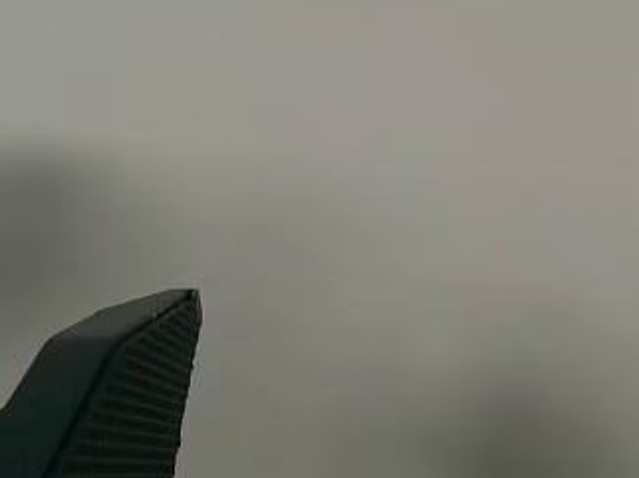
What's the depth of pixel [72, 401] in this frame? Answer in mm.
Looking through the camera, pixel [72, 401] is about 70 millimetres away.
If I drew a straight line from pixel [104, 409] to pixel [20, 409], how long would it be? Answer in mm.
The 3D distance between pixel [104, 409] and pixel [20, 409] comes to 7 millimetres.
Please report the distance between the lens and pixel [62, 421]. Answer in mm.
From where the picture was taken, pixel [62, 421] is about 68 millimetres away.
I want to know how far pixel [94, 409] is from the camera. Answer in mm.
The distance between the camera and pixel [94, 409] comes out to 70 millimetres.
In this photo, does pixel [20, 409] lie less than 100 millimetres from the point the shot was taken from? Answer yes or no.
Yes.
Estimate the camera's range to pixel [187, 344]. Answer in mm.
Pixel [187, 344] appears at a camera distance of 101 millimetres.
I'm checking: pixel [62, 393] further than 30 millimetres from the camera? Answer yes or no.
Yes.
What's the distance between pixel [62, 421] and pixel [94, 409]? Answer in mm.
The distance separating pixel [62, 421] and pixel [94, 409] is roughly 3 millimetres.
